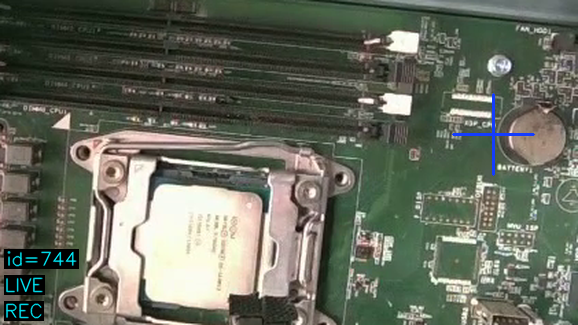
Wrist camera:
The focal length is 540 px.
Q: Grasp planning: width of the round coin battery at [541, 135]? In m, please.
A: Maybe 0.023 m.
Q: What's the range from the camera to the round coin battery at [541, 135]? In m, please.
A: Roughly 0.192 m from the viewpoint.
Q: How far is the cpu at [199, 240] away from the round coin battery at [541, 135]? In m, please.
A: I get 0.128 m.
